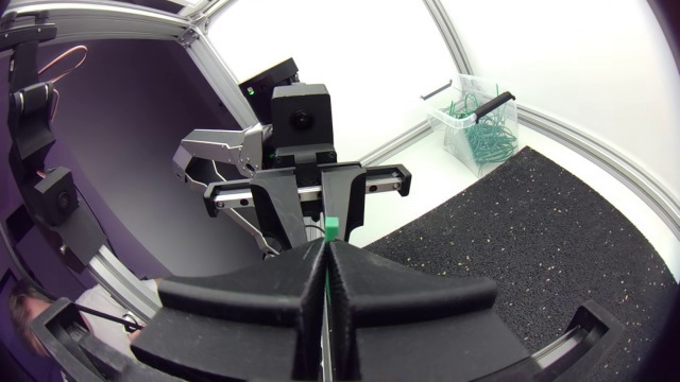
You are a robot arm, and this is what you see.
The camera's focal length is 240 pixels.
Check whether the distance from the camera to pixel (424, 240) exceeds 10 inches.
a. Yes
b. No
a

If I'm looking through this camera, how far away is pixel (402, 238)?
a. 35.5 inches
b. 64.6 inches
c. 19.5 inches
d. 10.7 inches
c

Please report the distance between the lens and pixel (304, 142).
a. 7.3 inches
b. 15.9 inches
a

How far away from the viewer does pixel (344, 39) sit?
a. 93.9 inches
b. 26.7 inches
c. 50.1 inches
b

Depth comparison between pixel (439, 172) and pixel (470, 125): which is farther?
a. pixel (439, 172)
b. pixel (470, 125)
a

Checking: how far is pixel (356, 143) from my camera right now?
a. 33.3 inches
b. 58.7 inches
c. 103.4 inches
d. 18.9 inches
a

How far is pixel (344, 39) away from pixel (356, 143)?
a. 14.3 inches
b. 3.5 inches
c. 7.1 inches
a

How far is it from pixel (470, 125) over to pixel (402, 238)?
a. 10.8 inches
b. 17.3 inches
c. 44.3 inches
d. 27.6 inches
a

